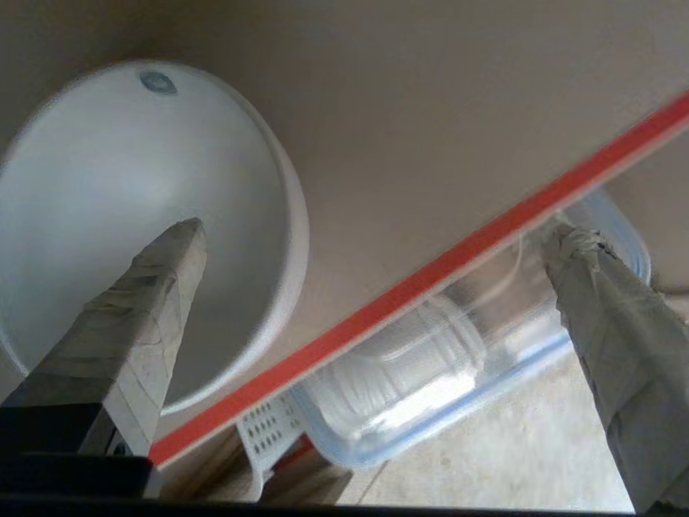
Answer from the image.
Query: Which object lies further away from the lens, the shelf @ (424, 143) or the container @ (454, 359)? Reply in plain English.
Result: Comparing the shelf @ (424, 143) with the container @ (454, 359), the object at greater depth is the container.
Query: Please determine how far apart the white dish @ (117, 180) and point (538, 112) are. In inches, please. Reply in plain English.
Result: The distance from the white dish @ (117, 180) to point (538, 112) is 6.7in.
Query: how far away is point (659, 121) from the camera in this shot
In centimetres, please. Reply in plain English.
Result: Relative to the camera, point (659, 121) sits at a depth of 17.2cm.
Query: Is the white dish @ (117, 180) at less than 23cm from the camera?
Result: Yes.
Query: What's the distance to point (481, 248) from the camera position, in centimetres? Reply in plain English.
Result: From the lens, point (481, 248) is about 18.2cm away.
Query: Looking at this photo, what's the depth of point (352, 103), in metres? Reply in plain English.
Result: The distance from the camera to point (352, 103) is 0.203m.
